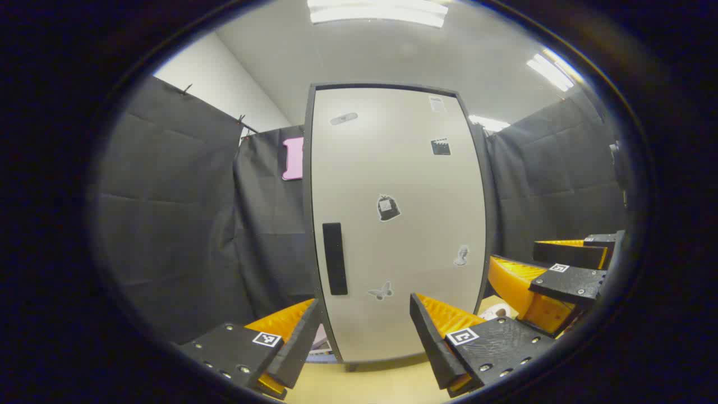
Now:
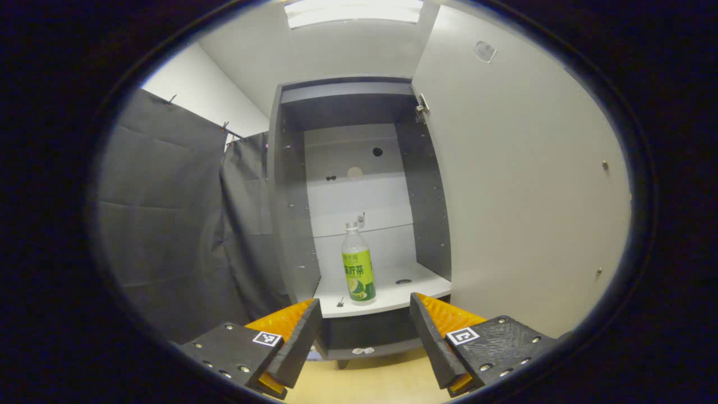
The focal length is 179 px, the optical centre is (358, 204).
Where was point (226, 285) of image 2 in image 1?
[234, 283]
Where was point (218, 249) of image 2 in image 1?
[228, 247]
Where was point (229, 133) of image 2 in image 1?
[244, 127]
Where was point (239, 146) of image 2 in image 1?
[254, 141]
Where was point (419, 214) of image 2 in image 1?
hidden
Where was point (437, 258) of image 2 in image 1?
hidden
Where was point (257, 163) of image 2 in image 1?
[272, 159]
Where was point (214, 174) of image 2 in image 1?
[227, 168]
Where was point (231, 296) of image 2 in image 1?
[239, 294]
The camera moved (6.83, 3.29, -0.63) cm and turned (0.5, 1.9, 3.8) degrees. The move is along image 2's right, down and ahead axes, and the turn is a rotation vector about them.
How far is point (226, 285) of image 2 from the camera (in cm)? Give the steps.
Match in image 1: (234, 283)
Lens distortion: too large to triangulate
Depth ≈ 75.6 cm
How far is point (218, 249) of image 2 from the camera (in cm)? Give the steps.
Match in image 1: (228, 247)
Lens distortion: too large to triangulate
Depth ≈ 80.8 cm
